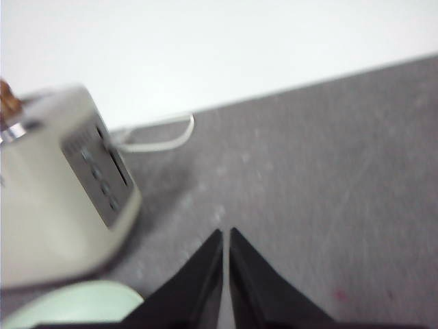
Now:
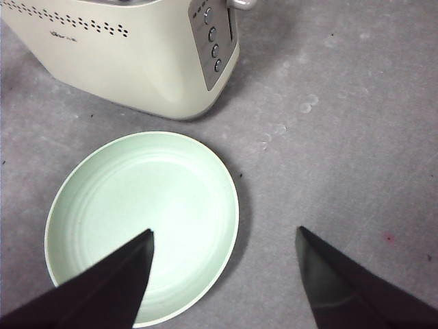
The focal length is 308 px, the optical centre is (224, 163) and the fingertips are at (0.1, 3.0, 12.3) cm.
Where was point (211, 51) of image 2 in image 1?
[101, 189]
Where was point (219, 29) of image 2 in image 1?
[105, 170]
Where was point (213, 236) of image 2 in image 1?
out of view
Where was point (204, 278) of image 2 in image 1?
out of view
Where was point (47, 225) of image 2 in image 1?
out of view
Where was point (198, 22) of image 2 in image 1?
[77, 161]
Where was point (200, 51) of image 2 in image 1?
[86, 187]
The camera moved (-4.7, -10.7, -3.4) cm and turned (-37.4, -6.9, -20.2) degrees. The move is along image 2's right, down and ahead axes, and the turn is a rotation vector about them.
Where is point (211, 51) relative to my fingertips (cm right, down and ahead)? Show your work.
Match in image 1: (101, 189)
Lens distortion: small
With the camera's turn undone = (101, 189) rotated by (37.4, 6.9, 20.2) degrees = (159, -76)
Shift in y = -76 − 51 = -127 px
Pixels from centre = -76 − 163 = -239 px
Depth = (focal length × move down − pixels from centre × move ahead) / shift = (308 × (-10.7) − (-239) × (-3.4)) / (-127) = (-3295.6 − 812.6) / (-127) = -4108.2 / (-127) = 32.3 cm
Right of the camera = (x − centre x) × depth / focal length = (211 − 224) × 32.3 / 308 = -1.4 cm
Down from the camera = (y − centre y) × depth / focal length = (51 − 163) × 32.3 / 308 = -11.7 cm
Offset = (right, down, depth) − fingertips = (-1.4, -11.7, 32.3) − (0.1, 3.0, 12.3) = (-1.5, -14.7, 20.0) cm
Between the fingers? no
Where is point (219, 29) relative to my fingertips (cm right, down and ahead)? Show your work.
Match in image 1: (105, 170)
Lens distortion: small
With the camera's turn undone = (105, 170) rotated by (37.4, 6.9, 20.2) degrees = (167, -103)
Shift in y = -103 − 29 = -132 px
Pixels from centre = -103 − 163 = -266 px
Depth = (focal length × move down − pixels from centre × move ahead) / shift = (308 × (-10.7) − (-266) × (-3.4)) / (-132) = (-3295.6 − 904.4) / (-132) = -4200 / (-132) = 31.8 cm
Right of the camera = (x − centre x) × depth / focal length = (219 − 224) × 31.8 / 308 = -0.5 cm
Down from the camera = (y − centre y) × depth / focal length = (29 − 163) × 31.8 / 308 = -13.8 cm
Offset = (right, down, depth) − fingertips = (-0.5, -13.8, 31.8) − (0.1, 3.0, 12.3) = (-0.6, -16.8, 19.5) cm
Between the fingers? no
